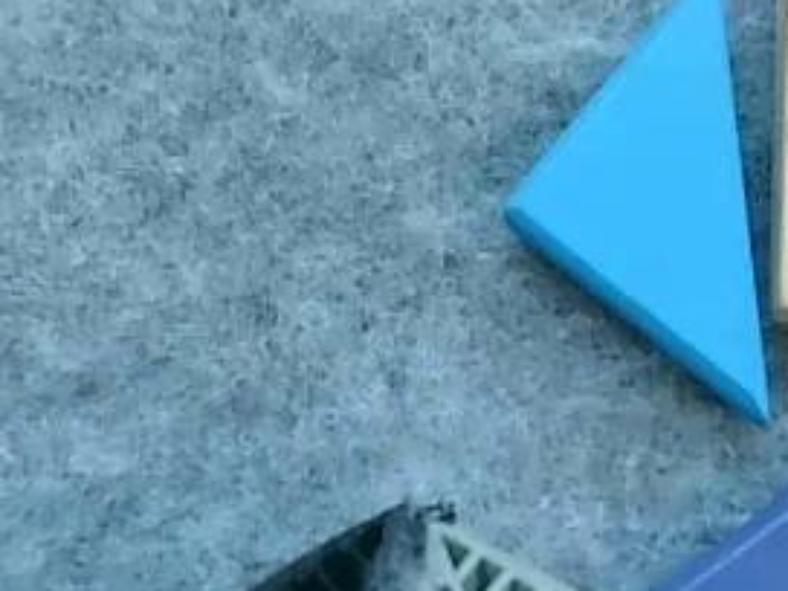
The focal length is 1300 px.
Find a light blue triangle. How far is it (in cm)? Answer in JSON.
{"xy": [664, 198], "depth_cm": 12.7}
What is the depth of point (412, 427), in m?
0.136
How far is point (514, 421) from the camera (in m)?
0.135
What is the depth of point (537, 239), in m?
0.129
